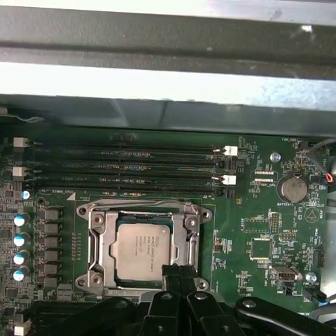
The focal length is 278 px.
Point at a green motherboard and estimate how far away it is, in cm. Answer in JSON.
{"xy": [253, 210], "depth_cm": 22.0}
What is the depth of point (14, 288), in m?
0.22
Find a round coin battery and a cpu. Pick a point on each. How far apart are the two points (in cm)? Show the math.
Round coin battery: pixel (292, 188), depth ~ 21.4 cm
Cpu: pixel (141, 253), depth ~ 21.0 cm
Gap in the image plane ~ 12.7 cm
Depth gap = 21.4 - 21.0 = 0.4 cm
Distance = sqrt(gap in the image plane**2 + depth gap**2) = sqrt(12.7**2 + 0.4**2) = 12.7 cm
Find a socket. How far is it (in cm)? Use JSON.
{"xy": [96, 248], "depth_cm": 21.2}
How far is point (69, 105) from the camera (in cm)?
15.5
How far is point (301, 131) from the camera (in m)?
0.19
